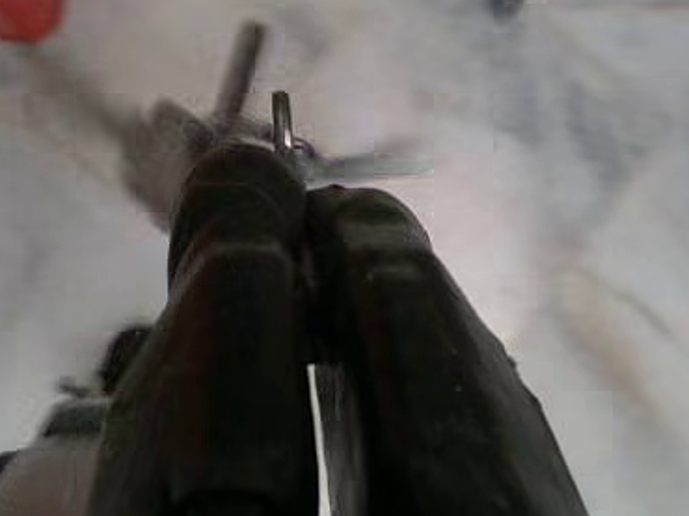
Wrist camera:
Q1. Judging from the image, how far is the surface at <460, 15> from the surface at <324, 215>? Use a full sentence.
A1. The segment joining the surface at <460, 15> and the surface at <324, 215> has a length of 61.8 cm.

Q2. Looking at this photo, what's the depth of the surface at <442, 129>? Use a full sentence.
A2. In this image, the depth of the surface at <442, 129> is roughly 66.5 cm.

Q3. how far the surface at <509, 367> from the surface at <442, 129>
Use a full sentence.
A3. The 3D distance between the surface at <509, 367> and the surface at <442, 129> comes to 61.3 cm.

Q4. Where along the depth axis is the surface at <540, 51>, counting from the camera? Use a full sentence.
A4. In camera coordinates, the surface at <540, 51> has a depth of 67.0 cm.

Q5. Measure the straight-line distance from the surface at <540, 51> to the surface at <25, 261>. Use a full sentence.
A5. Going straight from the surface at <540, 51> to the surface at <25, 261> covers 48.4 cm.

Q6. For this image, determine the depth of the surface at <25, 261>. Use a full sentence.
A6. Relative to the camera, the surface at <25, 261> sits at a depth of 61.4 cm.

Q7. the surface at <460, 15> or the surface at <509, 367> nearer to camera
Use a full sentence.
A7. Comparing the surface at <460, 15> with the surface at <509, 367>, the nearer to the camera is the surface at <509, 367>.

